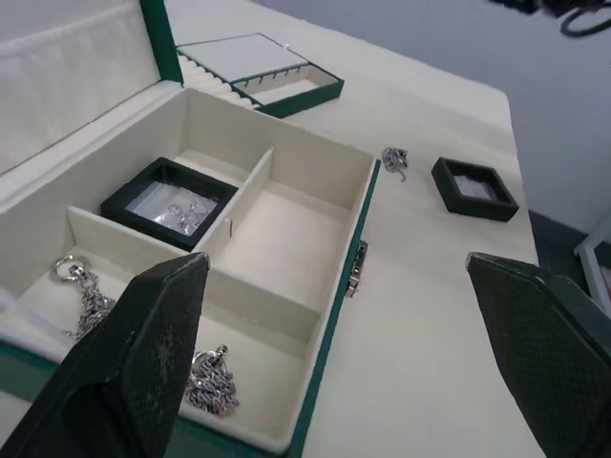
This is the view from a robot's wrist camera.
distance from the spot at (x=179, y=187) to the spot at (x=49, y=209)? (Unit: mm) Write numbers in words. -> Ninety-three millimetres
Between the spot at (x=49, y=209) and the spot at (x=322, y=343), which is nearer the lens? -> The spot at (x=322, y=343)
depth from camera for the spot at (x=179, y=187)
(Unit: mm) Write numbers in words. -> Two hundred eighty millimetres
